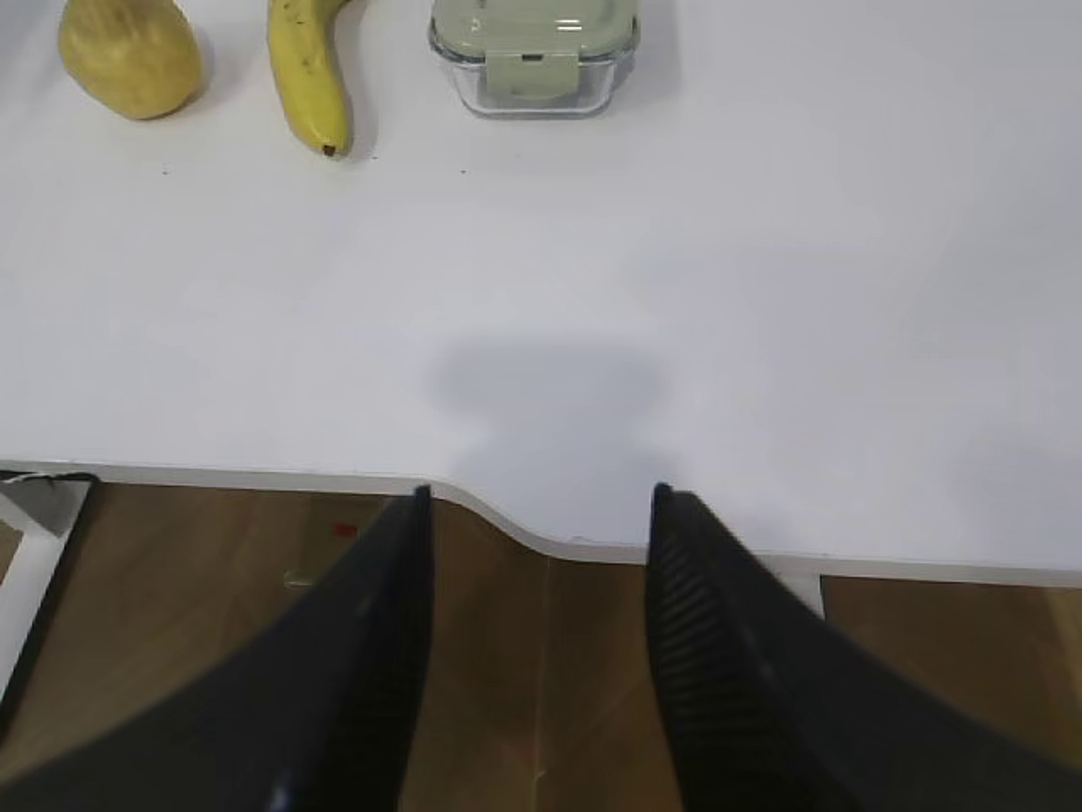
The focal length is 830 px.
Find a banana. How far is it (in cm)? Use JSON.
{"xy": [310, 76], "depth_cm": 43.2}
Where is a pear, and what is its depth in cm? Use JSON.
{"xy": [127, 56], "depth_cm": 42.7}
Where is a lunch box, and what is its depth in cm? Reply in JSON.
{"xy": [531, 53], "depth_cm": 40.5}
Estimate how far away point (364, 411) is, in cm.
35.8
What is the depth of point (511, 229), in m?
0.41
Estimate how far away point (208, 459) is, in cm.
34.8
